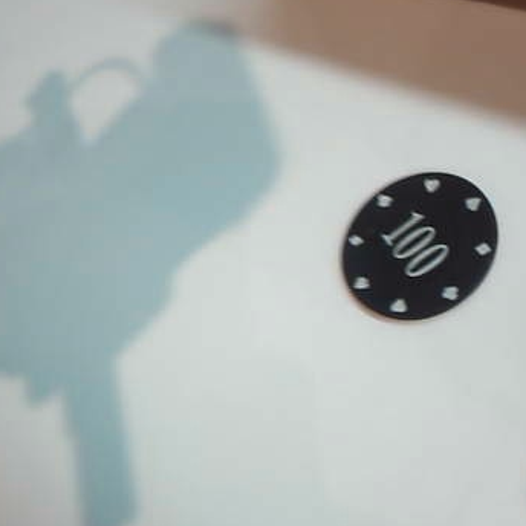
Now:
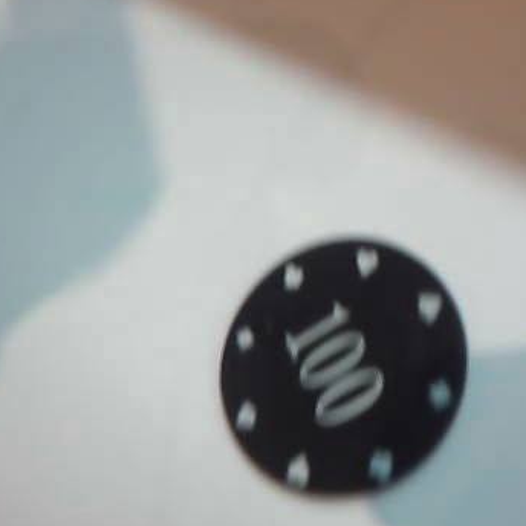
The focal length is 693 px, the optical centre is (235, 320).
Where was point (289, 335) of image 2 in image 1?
[384, 234]
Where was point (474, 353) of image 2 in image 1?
[503, 226]
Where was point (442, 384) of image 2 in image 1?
[484, 244]
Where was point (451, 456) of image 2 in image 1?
[493, 281]
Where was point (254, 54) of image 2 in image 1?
[341, 74]
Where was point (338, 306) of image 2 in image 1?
[415, 213]
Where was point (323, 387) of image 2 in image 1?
[409, 258]
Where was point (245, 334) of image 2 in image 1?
[355, 238]
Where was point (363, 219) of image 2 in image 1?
[425, 161]
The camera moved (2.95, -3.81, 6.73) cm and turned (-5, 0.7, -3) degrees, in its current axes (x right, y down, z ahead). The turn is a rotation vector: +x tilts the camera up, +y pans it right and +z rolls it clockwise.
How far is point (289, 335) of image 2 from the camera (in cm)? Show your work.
Same point in image 1: (384, 234)
Lens distortion: small
Without the rotation = (384, 234) rotated by (5, -0.7, 3) degrees = (383, 180)
Shift in y = 180 − 335 = -155 px
Pixels from centre = 180 − 320 = -140 px
Depth = (focal length × move down − pixels from centre × move ahead) ÷ shift = (693 × (-3.81) − (-140) × 6.73) ÷ (-155) = (-2640.33 − (-942.2)) ÷ (-155) = -1698.13 ÷ (-155) = 11.0 cm
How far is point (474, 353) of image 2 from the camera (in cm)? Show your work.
Same point in image 1: (503, 226)
Lens distortion: small
Without the rotation = (503, 226) rotated by (5, -0.7, 3) degrees = (503, 178)
Shift in y = 178 − 353 = -175 px
Pixels from centre = 178 − 320 = -142 px
Depth = (focal length × move down − pixels from centre × move ahead) ÷ shift = (693 × (-3.81) − (-142) × 6.73) ÷ (-175) = (-2640.33 − (-955.66)) ÷ (-175) = -1684.67 ÷ (-175) = 9.6 cm
